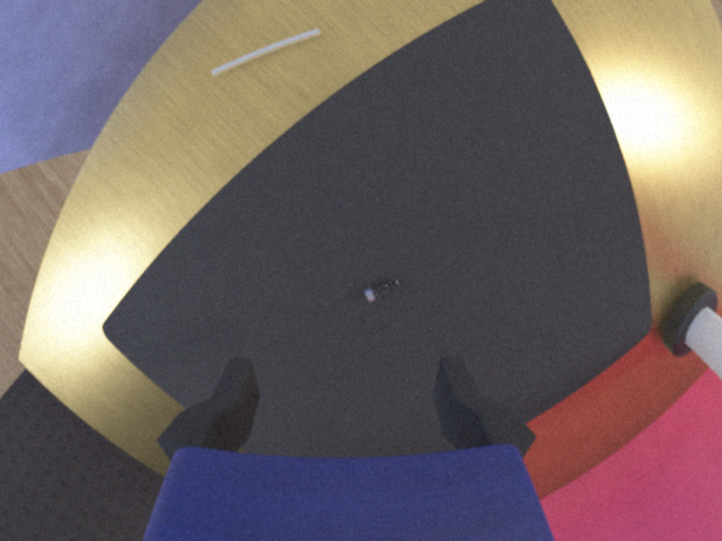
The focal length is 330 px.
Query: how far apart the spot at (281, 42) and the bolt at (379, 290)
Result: about 154 millimeters
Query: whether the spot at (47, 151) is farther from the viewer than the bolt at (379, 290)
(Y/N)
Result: Y
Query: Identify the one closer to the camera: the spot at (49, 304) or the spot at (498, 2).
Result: the spot at (498, 2)
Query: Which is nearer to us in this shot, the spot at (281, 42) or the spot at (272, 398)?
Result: the spot at (281, 42)
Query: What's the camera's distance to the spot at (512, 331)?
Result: about 228 millimeters
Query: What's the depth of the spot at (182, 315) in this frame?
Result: about 209 millimeters
